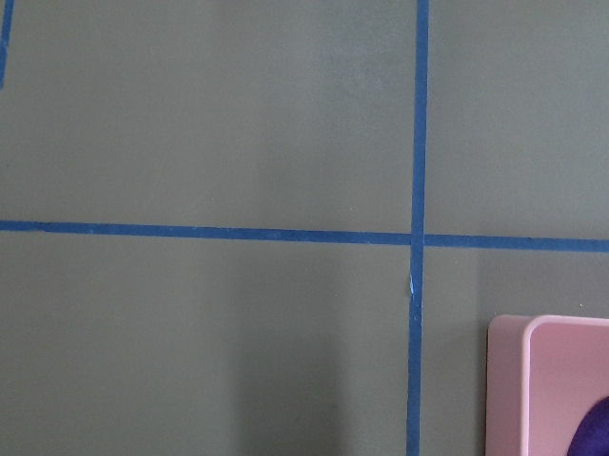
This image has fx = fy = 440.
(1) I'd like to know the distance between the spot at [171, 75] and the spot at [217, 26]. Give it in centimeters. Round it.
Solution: 6
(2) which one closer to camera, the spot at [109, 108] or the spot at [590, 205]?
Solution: spot at [590, 205]
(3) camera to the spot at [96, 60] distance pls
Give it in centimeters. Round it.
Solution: 42
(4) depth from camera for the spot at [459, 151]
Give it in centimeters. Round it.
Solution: 37
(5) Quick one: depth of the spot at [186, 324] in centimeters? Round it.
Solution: 38
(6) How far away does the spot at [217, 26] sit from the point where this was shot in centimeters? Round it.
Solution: 41
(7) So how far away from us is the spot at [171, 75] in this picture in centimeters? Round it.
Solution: 41
